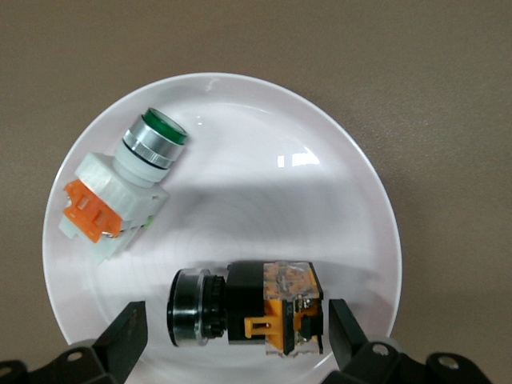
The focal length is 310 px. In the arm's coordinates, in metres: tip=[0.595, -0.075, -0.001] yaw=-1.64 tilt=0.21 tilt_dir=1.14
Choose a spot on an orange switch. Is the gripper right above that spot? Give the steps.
Orange switch: at (244, 308)
Going straight down, the gripper lands at: (237, 305)
Error right in the image ≈ 0.011 m
Error up in the image ≈ 0.012 m
Image right, in the arm's axes = (cos(yaw), sin(yaw)) = (cos(-1.64), sin(-1.64)) = (-0.069, -0.998)
Image up, in the arm's axes = (-sin(yaw), cos(yaw)) = (0.998, -0.069)
Move = error right × image right + error up × image up = 0.011 × (-0.069, -0.998) + 0.012 × (0.998, -0.069) = (0.011, -0.012) m
Target = tip + move = (0.595, -0.075) + (0.011, -0.012) = (0.606, -0.087) m
Length of the move = √(0.011² + (-0.012)²) = 0.016 m
Lined up (within 0.02 m)? 0.016 < 0.02, so yes
